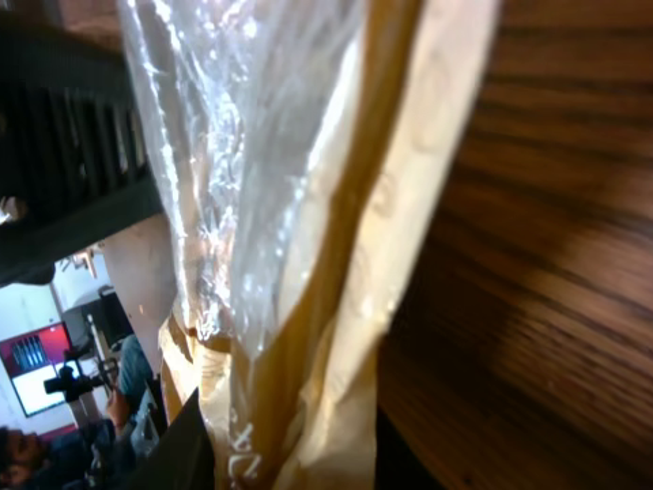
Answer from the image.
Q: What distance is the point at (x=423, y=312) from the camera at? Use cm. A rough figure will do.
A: 9 centimetres
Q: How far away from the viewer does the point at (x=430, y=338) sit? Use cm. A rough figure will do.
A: 9 centimetres
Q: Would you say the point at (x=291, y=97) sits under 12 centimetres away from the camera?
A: yes
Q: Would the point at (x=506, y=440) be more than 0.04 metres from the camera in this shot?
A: yes
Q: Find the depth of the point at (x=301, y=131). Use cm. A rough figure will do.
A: 6 centimetres
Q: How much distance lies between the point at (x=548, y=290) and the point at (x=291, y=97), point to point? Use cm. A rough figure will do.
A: 5 centimetres
